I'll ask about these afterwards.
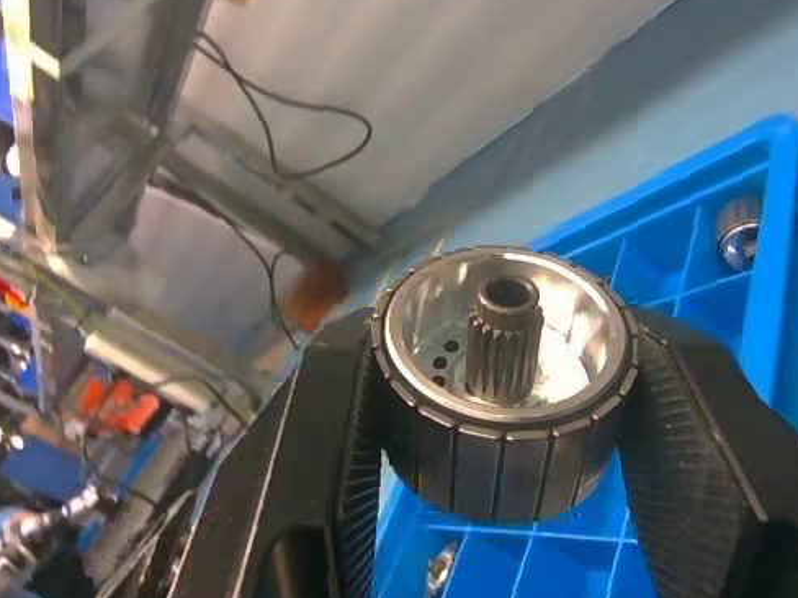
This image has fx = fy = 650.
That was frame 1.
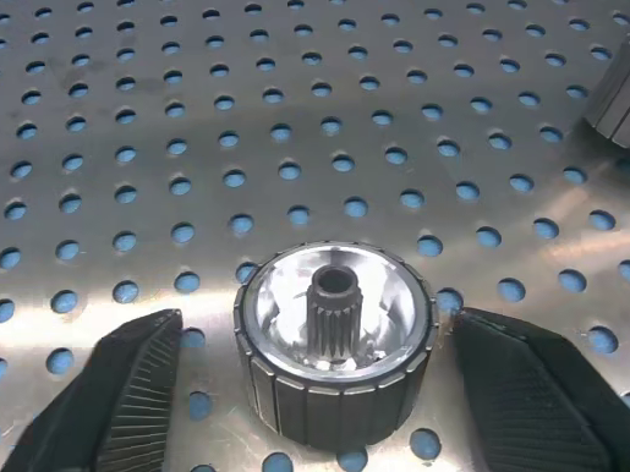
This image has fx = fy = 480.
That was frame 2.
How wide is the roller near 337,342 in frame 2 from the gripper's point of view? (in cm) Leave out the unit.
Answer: 3.7
